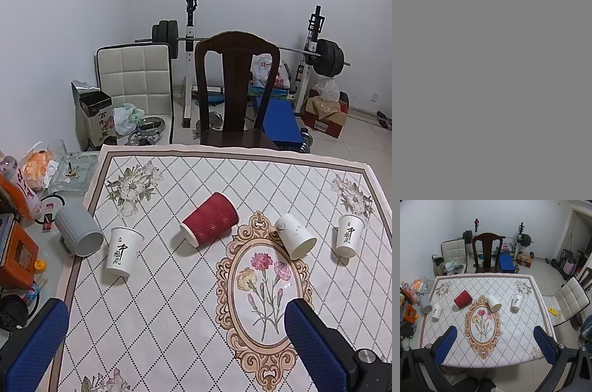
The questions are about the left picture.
- the red cup at x=209, y=220, width
Use a full sentence.
- The physical width of the red cup at x=209, y=220 comes out to 8.4 centimeters.
- Which is the more faraway one, the red cup at x=209, y=220 or the tabletop at x=173, y=352? Use a full sentence.
- Between the red cup at x=209, y=220 and the tabletop at x=173, y=352, the more distant from the lens is the red cup.
- How long is the red cup at x=209, y=220? Use a full sentence.
- The length of the red cup at x=209, y=220 is about 12.0 centimeters.
